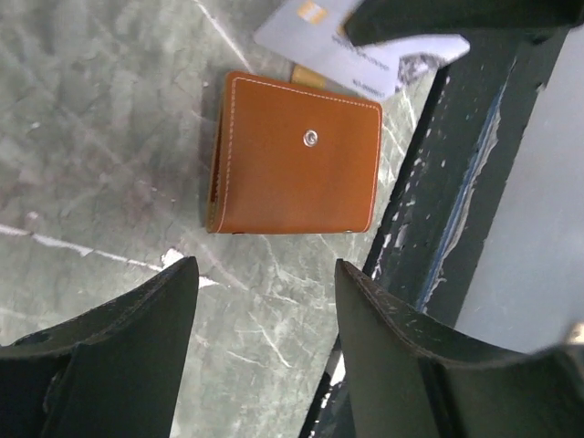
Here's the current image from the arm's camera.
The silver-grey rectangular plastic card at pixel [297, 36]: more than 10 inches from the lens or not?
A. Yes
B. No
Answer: B.
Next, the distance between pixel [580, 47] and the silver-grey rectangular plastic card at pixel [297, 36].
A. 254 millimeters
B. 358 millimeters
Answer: B.
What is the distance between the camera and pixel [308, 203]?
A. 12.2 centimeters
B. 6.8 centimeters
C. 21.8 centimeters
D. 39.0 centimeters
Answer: C.
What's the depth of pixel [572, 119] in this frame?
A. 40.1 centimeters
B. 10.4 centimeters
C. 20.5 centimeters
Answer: A.
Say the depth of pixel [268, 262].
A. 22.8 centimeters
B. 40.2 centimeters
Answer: A.
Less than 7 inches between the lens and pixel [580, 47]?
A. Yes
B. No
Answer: B.
